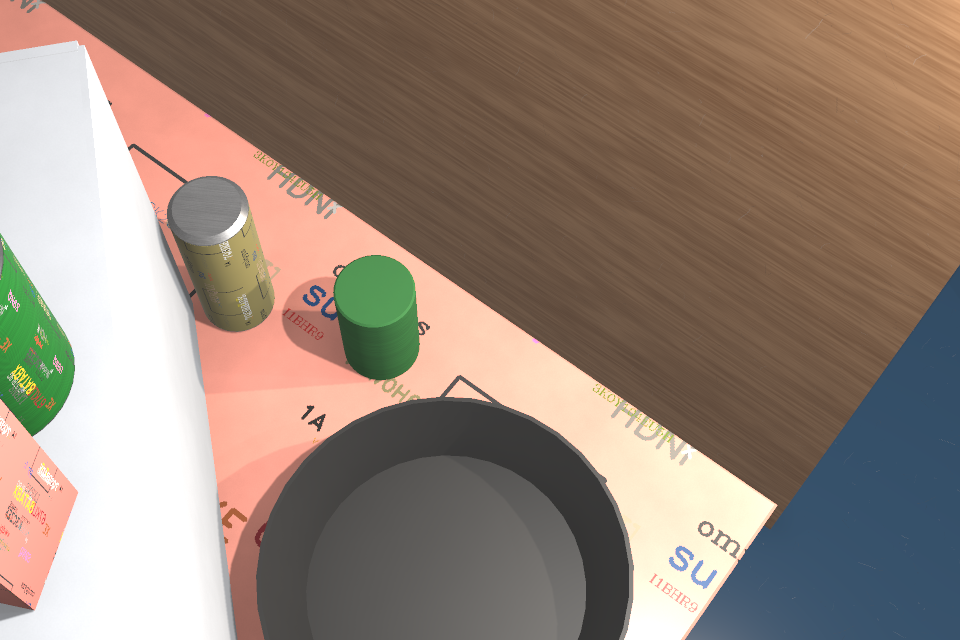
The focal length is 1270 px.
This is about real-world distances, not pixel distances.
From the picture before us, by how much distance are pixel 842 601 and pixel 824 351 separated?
1.639 ft

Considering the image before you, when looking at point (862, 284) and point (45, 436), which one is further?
point (862, 284)

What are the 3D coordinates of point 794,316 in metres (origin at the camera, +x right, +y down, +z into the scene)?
(0.302, -0.003, 1.217)

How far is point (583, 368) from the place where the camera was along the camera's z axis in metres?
1.631

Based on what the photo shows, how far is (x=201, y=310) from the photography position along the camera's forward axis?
0.938m

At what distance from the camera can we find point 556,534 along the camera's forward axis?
0.859 m

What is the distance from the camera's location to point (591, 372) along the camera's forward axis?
162.4 cm

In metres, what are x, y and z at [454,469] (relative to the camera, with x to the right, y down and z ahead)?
(-0.018, 0.104, 0.880)

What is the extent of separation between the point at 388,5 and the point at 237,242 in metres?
0.522

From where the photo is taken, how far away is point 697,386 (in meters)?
1.460

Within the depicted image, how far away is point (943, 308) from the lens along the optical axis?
1777 mm

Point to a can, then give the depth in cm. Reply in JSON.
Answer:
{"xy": [222, 252], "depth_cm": 82.4}

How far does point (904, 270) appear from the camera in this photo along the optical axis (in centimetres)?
105.5

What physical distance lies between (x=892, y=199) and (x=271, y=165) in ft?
1.604

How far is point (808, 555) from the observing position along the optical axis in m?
1.617

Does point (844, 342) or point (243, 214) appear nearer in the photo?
point (243, 214)

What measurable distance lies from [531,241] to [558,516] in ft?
2.075

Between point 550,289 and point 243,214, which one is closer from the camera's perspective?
point 243,214
